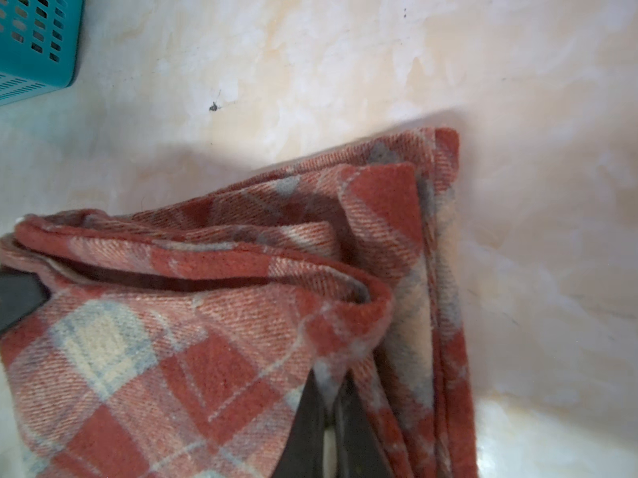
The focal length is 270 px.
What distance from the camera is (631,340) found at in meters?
0.093

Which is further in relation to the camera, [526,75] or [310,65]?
[310,65]

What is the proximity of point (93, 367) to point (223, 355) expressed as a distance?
74 millimetres

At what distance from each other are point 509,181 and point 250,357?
0.129 metres

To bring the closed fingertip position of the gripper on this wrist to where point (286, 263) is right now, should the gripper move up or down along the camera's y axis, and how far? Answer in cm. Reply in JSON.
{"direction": "up", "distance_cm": 3.8}

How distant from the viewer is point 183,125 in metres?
0.208

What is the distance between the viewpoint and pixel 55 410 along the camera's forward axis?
146 millimetres

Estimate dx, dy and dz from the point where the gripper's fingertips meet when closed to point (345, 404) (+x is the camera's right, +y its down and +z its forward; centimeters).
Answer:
(0.4, -0.4, -2.2)

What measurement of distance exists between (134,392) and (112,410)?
0.73 inches

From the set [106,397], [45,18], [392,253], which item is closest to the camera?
[392,253]

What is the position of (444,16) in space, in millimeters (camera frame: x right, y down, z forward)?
(62, -102, 124)

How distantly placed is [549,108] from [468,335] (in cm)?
9.6

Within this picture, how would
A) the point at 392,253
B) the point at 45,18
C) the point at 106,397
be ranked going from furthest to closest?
the point at 45,18 > the point at 106,397 > the point at 392,253

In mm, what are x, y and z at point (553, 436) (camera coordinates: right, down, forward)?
(91, 71, 103)

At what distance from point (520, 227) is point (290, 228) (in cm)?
9.7

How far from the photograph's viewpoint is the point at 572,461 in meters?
0.100

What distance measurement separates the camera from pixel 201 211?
16.2cm

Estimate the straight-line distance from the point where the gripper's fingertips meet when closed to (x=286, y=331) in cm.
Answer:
2.2

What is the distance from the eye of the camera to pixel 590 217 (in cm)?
9.9

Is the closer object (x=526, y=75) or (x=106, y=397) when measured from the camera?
(x=526, y=75)

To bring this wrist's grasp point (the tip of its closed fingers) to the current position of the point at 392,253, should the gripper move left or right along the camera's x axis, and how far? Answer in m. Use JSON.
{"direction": "right", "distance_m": 0.024}

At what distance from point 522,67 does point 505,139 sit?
0.097 ft

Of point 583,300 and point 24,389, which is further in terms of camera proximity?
point 24,389

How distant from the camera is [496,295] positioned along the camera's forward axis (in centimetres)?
11.2

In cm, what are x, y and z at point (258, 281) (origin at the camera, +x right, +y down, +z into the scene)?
(-2.4, 1.6, 11.0)

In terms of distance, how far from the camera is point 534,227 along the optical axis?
0.350 feet

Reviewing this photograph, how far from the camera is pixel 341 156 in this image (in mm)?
141
